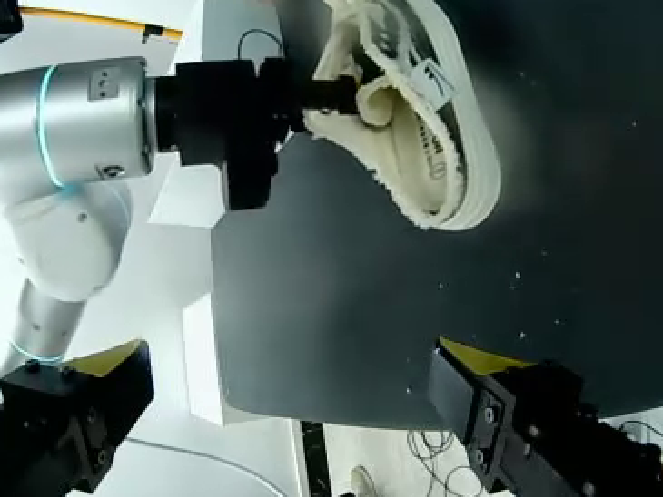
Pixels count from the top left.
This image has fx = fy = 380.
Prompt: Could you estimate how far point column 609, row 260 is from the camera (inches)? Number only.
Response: 7.4

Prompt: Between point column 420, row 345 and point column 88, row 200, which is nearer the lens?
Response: point column 88, row 200

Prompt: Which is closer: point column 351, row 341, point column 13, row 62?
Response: point column 351, row 341

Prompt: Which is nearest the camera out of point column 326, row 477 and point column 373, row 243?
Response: point column 373, row 243

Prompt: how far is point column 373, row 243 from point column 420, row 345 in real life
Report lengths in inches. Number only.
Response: 4.3

